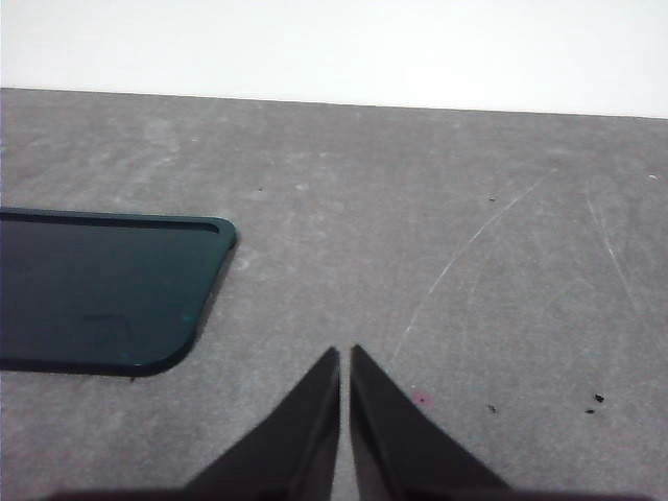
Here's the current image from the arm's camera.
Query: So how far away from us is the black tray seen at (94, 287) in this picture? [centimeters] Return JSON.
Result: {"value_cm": 31.7}
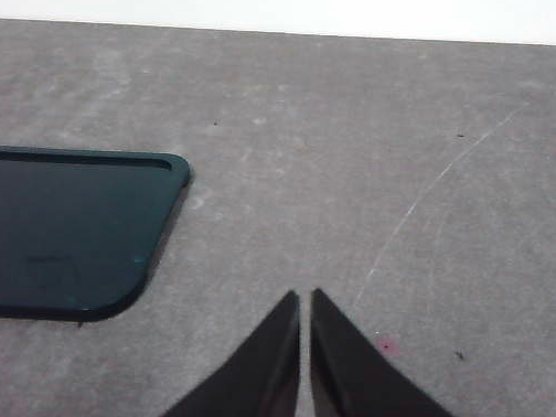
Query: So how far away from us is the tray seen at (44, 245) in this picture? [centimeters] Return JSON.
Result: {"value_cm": 31.1}
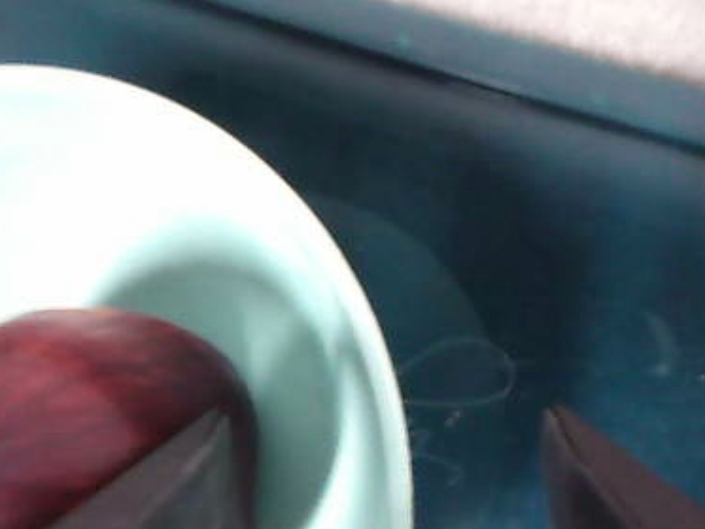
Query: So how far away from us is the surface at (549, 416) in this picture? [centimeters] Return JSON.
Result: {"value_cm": 12.0}
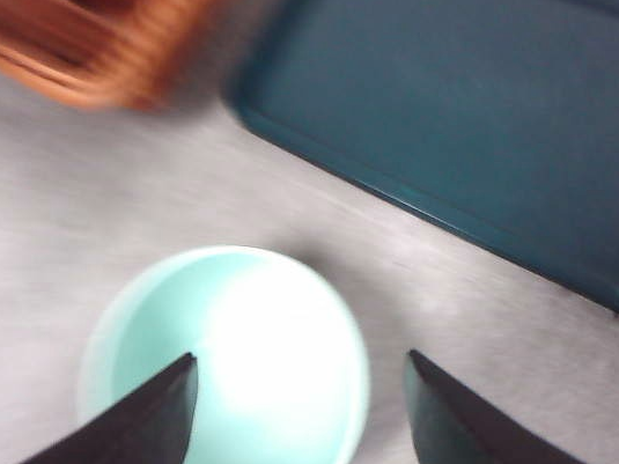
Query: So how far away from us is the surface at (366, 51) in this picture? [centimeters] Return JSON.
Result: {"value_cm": 31.1}
